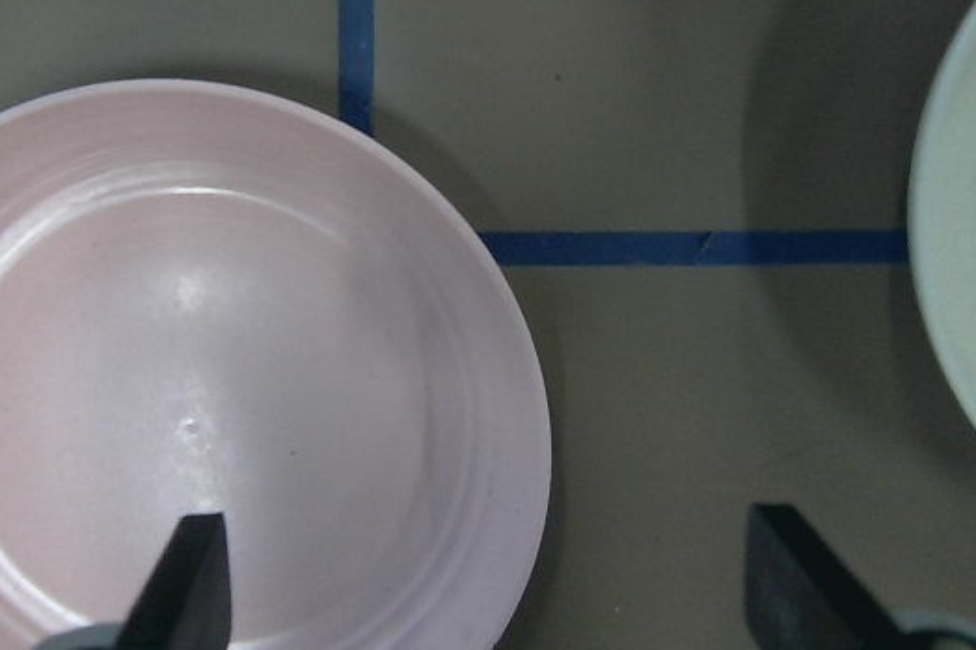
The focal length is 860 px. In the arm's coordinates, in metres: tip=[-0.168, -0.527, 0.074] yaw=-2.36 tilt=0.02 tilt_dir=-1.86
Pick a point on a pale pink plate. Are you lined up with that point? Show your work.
Pale pink plate: at (146, 302)
Going straight down, the gripper lands at: (454, 387)
Error right in the picture ≈ -0.087 m
Error up in the picture ≈ 0.027 m
Picture right, in the arm's axes = (cos(yaw), sin(yaw)) = (cos(-2.36), sin(-2.36)) = (-0.710, -0.704)
Picture up, in the arm's axes = (-sin(yaw), cos(yaw)) = (0.704, -0.710)
Move = error right × picture right + error up × picture up = -0.087 × (-0.710, -0.704) + 0.027 × (0.704, -0.710) = (0.081, 0.042) m
New position = tip + move = (-0.168, -0.527) + (0.081, 0.042) = (-0.087, -0.485) m
Length of the move = √(0.081² + 0.042²) = 0.091 m
Lined up (within 0.02 m)? 0.091 ≥ 0.02, so no
